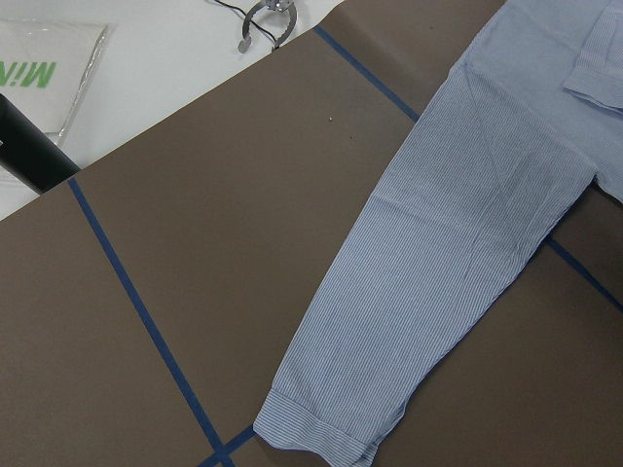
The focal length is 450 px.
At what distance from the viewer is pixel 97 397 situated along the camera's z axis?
47.4 centimetres

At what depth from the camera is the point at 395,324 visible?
0.468m

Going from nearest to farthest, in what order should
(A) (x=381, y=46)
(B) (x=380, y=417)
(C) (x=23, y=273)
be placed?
(B) (x=380, y=417), (C) (x=23, y=273), (A) (x=381, y=46)

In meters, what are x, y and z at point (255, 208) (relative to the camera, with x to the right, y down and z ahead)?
(-0.068, -0.033, 0.546)

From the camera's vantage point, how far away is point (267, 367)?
0.467 m

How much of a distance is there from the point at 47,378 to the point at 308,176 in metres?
0.369

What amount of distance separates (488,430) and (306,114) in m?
0.421

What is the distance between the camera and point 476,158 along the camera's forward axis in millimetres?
538

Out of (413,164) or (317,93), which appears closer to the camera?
(413,164)

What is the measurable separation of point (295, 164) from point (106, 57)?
509 mm

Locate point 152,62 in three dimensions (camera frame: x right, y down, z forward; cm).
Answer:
(-28.7, -31.3, 81.5)

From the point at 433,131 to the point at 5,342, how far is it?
0.560 m

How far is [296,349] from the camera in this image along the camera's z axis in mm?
469

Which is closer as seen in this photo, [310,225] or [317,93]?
[310,225]

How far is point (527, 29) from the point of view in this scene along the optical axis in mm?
608

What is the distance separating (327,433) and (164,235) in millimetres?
292

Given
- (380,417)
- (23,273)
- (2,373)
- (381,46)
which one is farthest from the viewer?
(381,46)

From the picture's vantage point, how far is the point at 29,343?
50.7 cm

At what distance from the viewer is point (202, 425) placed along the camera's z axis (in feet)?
1.478

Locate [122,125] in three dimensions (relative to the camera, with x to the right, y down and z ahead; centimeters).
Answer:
(-32.0, -18.7, 76.3)

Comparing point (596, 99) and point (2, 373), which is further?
point (596, 99)

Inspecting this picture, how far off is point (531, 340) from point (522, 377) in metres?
0.039

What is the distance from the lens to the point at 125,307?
512 millimetres
